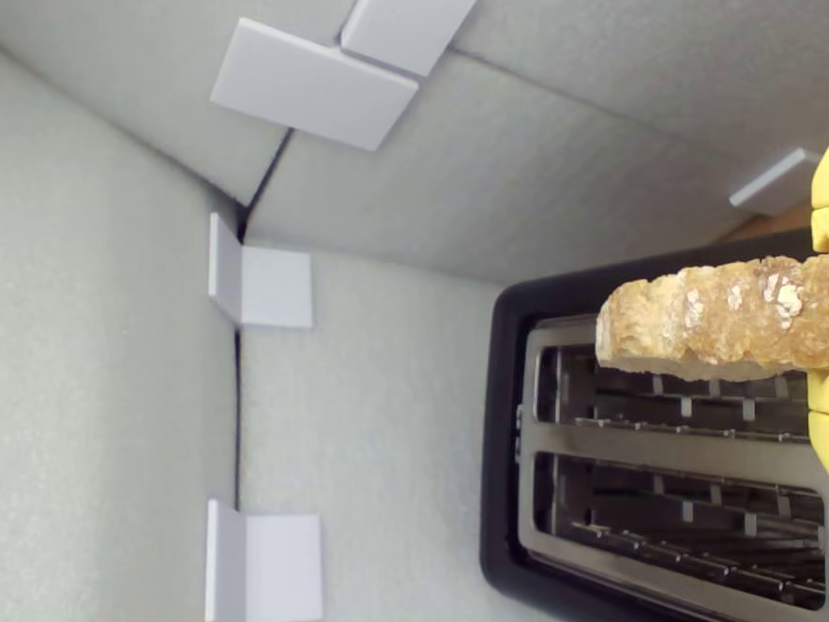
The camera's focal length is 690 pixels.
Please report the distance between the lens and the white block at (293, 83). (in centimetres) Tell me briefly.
The white block at (293, 83) is at a depth of 45.1 cm.
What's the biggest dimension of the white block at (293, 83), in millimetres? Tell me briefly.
End to end, the white block at (293, 83) spans about 117 mm.
